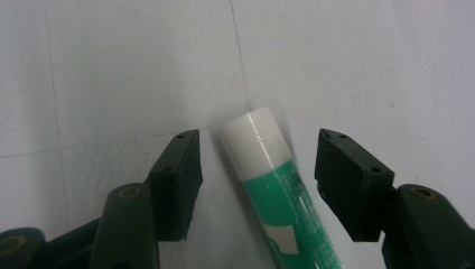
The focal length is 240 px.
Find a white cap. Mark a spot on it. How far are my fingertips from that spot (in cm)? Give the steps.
Where the fingertips would meet: at (256, 148), depth ≈ 11.2 cm
White cap: at (255, 144), depth ≈ 10.3 cm
Ahead = object depth - fingertip depth = 10.3 - 11.2 = -0.9 cm
Right of the fingertips ≈ -0.1 cm
Down from the fingertips ≈ -0.2 cm
Straight-line distance = √(ahead² + right² + down²) = √((-0.9)² + (-0.1)² + (-0.2)²) = 0.9 cm
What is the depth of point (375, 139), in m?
0.134
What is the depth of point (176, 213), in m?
0.070
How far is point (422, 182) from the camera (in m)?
0.135
